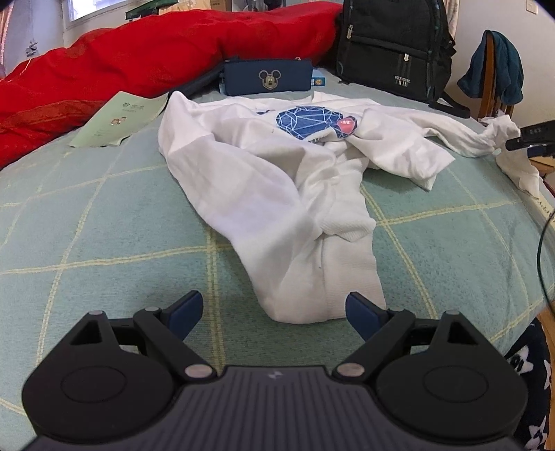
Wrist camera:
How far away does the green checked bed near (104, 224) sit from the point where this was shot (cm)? 22.6 centimetres
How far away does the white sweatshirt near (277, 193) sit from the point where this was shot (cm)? 16.0 centimetres
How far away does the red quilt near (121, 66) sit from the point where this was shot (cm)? 45.8 centimetres
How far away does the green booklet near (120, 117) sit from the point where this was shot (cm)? 43.5 centimetres
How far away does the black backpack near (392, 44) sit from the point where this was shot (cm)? 49.7 centimetres
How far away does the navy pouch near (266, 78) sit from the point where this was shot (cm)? 49.3 centimetres
